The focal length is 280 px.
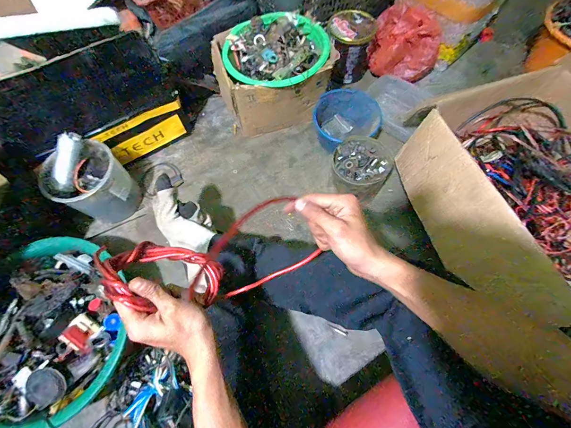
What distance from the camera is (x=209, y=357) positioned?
1.060 ft

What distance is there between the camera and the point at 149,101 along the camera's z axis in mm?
753

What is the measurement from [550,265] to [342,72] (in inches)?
29.53

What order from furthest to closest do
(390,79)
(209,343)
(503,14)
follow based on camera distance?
(503,14), (390,79), (209,343)

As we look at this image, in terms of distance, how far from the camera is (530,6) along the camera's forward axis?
90.8 cm

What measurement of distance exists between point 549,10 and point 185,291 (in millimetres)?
1285

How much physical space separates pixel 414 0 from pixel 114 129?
0.932m

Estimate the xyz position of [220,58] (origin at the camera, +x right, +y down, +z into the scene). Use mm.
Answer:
(-174, -416, 738)

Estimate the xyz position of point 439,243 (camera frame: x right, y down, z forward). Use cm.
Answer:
(34.8, 6.7, 64.1)

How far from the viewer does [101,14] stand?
519mm

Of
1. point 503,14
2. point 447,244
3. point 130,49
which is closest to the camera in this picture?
point 447,244

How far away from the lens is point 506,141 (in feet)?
2.220

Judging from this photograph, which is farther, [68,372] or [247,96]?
[247,96]

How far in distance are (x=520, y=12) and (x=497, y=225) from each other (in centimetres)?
90.2

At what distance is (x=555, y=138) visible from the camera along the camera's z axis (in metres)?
0.684

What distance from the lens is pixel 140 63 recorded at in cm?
73.5

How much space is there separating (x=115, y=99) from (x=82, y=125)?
0.347ft

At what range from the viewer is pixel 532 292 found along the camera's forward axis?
0.531 m

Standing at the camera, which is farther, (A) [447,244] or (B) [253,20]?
(B) [253,20]

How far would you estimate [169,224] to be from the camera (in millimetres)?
535

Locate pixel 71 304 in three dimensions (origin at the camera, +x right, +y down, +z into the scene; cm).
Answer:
(-44.2, 18.7, 57.5)

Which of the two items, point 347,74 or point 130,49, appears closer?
point 130,49

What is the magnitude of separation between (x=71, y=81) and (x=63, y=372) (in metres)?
0.620
